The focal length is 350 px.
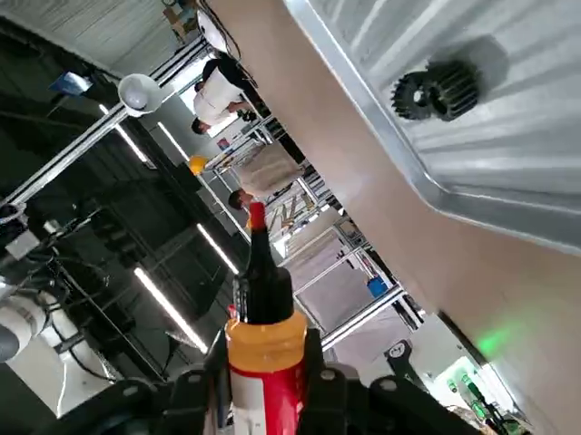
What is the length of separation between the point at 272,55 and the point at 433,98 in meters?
0.419

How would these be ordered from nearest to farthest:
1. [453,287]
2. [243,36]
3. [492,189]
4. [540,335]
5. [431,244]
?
[492,189], [540,335], [431,244], [453,287], [243,36]

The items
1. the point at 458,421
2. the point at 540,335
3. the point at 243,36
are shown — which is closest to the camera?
the point at 458,421

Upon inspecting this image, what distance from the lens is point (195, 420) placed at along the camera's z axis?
8.6 cm

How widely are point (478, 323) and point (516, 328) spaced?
159mm

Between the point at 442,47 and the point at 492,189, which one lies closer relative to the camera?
the point at 442,47

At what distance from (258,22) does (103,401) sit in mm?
462

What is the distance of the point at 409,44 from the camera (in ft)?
0.519

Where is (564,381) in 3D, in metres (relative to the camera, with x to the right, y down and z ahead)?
(0.235, 0.141, 0.302)

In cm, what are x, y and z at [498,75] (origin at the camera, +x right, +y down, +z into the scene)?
(7.2, -5.0, 12.1)

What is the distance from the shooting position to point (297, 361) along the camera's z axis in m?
0.125

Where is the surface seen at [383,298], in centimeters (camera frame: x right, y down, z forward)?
(36.4, 31.6, 139.1)

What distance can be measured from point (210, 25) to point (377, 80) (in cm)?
91.8

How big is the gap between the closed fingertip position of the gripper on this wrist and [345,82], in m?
0.181

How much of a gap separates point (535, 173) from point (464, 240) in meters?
0.161

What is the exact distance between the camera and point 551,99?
0.108 m

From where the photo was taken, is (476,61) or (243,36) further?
(243,36)

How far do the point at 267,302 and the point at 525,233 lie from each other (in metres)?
0.120

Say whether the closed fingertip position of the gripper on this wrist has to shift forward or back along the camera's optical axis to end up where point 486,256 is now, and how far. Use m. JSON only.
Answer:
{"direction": "forward", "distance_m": 0.113}

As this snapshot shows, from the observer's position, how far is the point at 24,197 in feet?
4.088

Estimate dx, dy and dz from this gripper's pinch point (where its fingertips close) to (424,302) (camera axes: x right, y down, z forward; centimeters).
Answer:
(35.9, 16.6, 77.0)

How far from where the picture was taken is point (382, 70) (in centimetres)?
20.2

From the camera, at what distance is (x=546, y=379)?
1.135 feet

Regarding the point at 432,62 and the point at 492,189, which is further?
the point at 492,189

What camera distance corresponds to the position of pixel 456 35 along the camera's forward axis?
0.415ft

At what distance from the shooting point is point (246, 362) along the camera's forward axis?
12.3 cm

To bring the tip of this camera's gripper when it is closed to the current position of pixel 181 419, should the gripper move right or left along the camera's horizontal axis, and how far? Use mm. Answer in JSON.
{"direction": "left", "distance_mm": 18}
